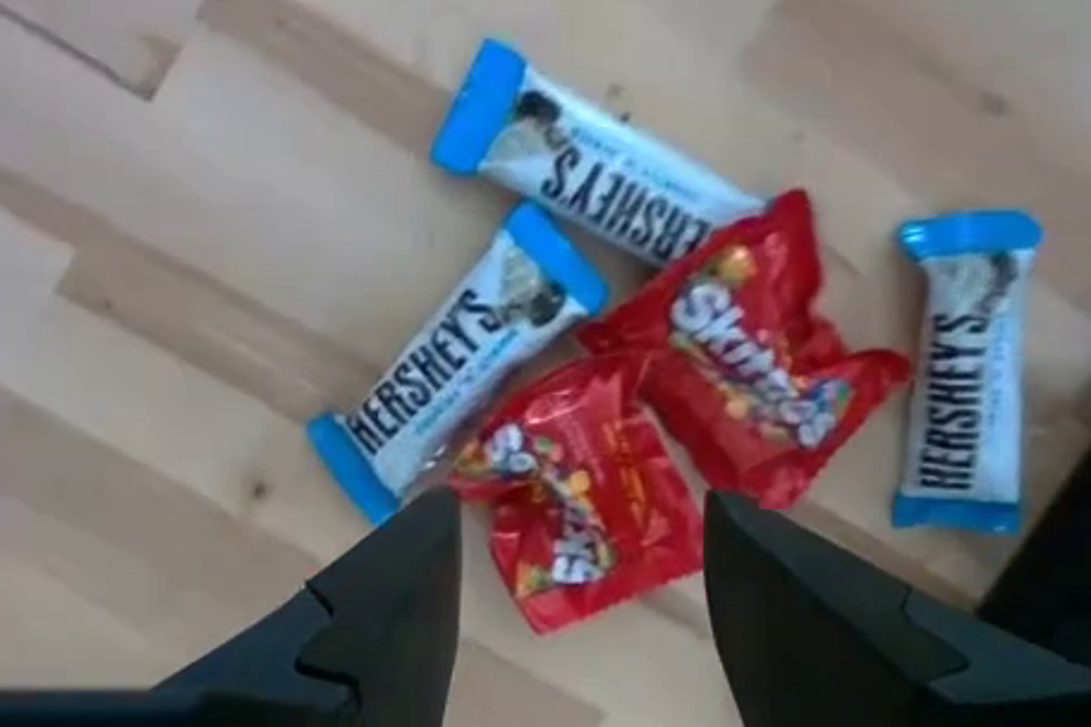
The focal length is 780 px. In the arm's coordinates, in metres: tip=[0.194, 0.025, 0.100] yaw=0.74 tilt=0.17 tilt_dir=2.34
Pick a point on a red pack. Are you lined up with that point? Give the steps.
Red pack: pixel (762, 393)
Spot straight below the gripper: (571, 404)
Gap right in the picture ~ 0.052 m
Gap up in the picture ~ 0.002 m
Picture right, in the arm's axes = (cos(yaw), sin(yaw)) = (cos(0.74), sin(0.74)) = (0.738, 0.674)
Picture up, in the arm's axes = (-sin(yaw), cos(yaw)) = (-0.674, 0.738)
Move = gap right * picture right + gap up * picture up = 0.052 * (0.738, 0.674) + 0.002 * (-0.674, 0.738) = (0.037, 0.037) m
New position = tip + move = (0.194, 0.025) + (0.037, 0.037) = (0.231, 0.062) m
Length of the move = sqrt(0.037**2 + 0.037**2) = 0.052 m
Lined up (within 0.02 m)? 0.052 >= 0.02, so no
